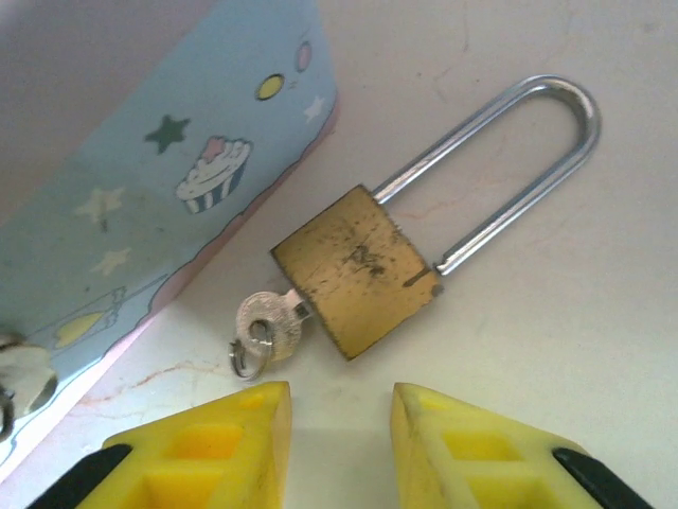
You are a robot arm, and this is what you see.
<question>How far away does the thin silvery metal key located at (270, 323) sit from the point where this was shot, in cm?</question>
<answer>about 9.4cm</answer>
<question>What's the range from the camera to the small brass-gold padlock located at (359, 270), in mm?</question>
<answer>about 87mm</answer>
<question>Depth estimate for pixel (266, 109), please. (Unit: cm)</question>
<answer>about 7.3cm</answer>
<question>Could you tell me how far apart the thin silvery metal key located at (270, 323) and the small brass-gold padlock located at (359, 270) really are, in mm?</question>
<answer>about 24mm</answer>
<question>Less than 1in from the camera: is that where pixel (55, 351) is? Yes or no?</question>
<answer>no</answer>
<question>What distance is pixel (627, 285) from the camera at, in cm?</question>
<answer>about 9.2cm</answer>
